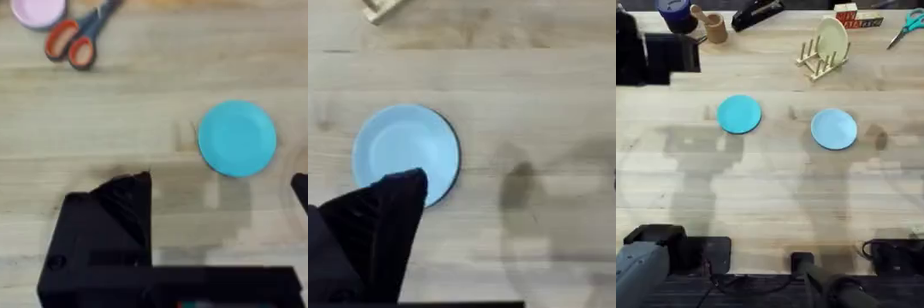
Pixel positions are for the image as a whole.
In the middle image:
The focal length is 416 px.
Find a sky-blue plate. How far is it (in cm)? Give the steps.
Location: (406, 150)
Endpoints: (357, 136), (459, 167)
Apparent size = sqrt((459 - 357)^2 + (167 - 136)^2) = 107 px
Actual size: about 11.6 cm
Depth = focal length * actual size / apparent size = 416 * 11.6 / 107 = 45.1 cm
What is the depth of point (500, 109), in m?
0.44
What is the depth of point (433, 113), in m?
0.44
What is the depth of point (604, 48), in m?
0.44
